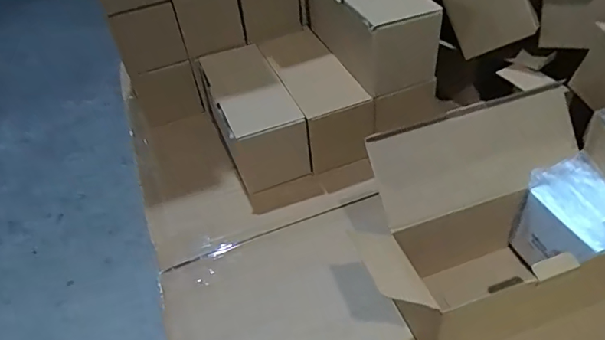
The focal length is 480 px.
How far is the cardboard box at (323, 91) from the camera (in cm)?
69.2
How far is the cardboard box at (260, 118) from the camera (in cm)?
67.5
